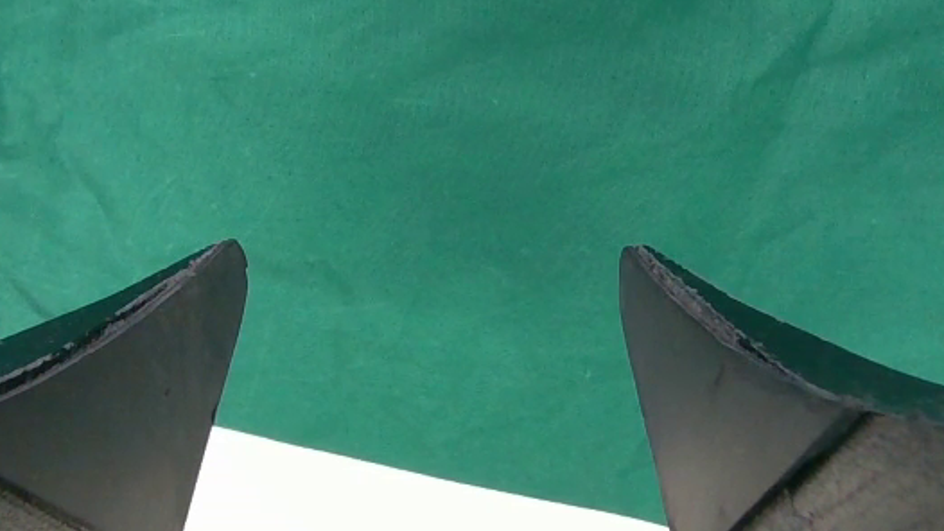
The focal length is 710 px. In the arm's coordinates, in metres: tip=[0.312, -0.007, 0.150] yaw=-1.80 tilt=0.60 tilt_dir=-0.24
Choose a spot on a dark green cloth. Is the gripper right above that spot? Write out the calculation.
Dark green cloth: pixel (444, 20)
Going straight down, the gripper lands at: (448, 124)
Error right in the image ~ -0.001 m
Error up in the image ~ 0.041 m
Image right, in the arm's axes = (cos(yaw), sin(yaw)) = (cos(-1.80), sin(-1.80)) = (-0.227, -0.974)
Image up, in the arm's axes = (-sin(yaw), cos(yaw)) = (0.974, -0.227)
Move = error right * image right + error up * image up = -0.001 * (-0.227, -0.974) + 0.041 * (0.974, -0.227) = (0.040, -0.008) m
New position = tip + move = (0.312, -0.007) + (0.040, -0.008) = (0.352, -0.015) m
Distance to move = sqrt(0.040**2 + (-0.008)**2) = 0.041 m
Lined up (within 0.02 m)? 0.041 >= 0.02, so no
